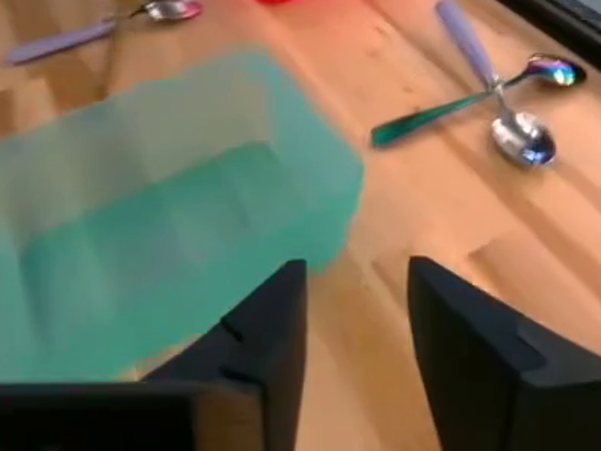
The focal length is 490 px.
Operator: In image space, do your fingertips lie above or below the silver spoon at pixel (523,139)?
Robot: below
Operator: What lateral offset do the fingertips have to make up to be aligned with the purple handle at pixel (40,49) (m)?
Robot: left: 0.237
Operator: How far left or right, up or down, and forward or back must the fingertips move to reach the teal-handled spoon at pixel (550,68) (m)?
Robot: right: 0.156, up: 0.018, forward: 0.256
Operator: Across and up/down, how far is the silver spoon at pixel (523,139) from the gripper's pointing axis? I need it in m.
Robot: right: 0.124, down: 0.021
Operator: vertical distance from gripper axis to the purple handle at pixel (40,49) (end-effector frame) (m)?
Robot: up: 0.027
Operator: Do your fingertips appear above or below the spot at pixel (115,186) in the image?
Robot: below
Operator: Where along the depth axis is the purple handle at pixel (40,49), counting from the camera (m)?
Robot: 0.401
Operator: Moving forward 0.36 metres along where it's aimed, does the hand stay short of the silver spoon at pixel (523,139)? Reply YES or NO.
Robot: NO
